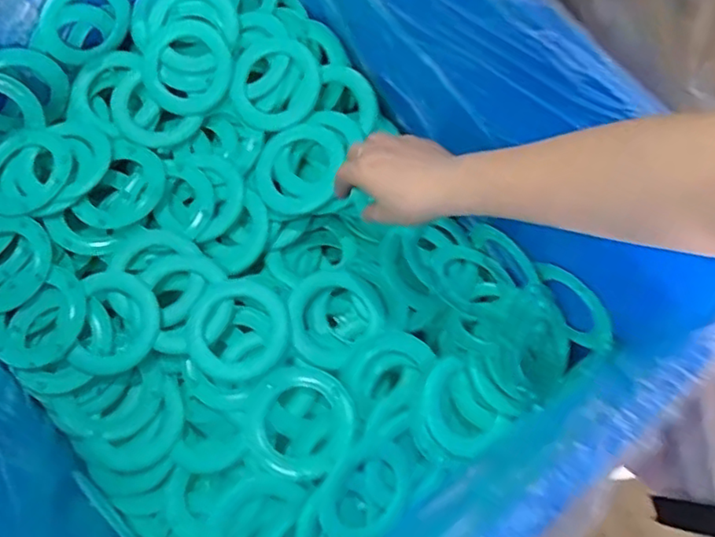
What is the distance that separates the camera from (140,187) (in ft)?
2.301

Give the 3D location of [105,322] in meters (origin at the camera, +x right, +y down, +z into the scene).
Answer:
(-0.265, 0.057, 0.652)

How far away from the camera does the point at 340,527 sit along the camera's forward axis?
0.595 metres

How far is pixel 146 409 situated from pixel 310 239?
0.838 ft

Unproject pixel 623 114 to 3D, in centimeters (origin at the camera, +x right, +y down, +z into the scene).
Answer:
(18.5, -10.7, 43.2)

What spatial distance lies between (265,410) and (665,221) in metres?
0.414

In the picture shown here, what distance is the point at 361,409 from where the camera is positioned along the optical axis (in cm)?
62.6

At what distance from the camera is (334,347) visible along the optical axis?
65.0 centimetres

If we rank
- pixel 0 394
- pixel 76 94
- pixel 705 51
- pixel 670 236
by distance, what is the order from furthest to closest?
pixel 76 94 > pixel 0 394 > pixel 705 51 > pixel 670 236

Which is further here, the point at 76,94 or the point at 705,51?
the point at 76,94

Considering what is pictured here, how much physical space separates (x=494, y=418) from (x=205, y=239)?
367 mm

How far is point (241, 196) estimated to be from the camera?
0.704 meters

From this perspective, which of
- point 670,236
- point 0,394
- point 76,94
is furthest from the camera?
point 76,94

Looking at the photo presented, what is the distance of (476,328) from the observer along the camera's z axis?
2.138 feet

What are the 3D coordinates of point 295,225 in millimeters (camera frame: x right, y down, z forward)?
(-70, -49, 704)

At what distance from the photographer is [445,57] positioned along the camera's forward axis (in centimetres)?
55.6

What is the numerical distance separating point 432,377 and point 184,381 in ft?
0.855

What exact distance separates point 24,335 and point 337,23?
467 millimetres

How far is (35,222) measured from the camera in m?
0.671

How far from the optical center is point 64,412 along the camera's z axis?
0.642 m

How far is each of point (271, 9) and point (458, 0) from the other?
12.63 inches

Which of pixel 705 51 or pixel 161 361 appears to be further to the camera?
pixel 161 361

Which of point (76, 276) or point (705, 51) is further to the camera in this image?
point (76, 276)
